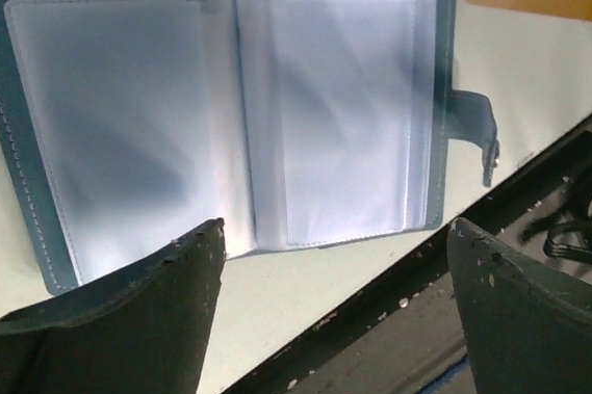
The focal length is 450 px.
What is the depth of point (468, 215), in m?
0.216
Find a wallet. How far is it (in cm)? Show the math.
Position in the image: (249, 104)
Endpoints: (1, 141), (451, 63)
Apparent size = √((451 - 1)² + (141 - 63)²) = 457 px
True size ≈ 16.5 cm
Distance = focal length · true size / apparent size = 450 · 16.5 / 457 = 16.2 cm
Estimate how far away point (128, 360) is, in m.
0.083
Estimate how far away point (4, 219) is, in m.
0.155
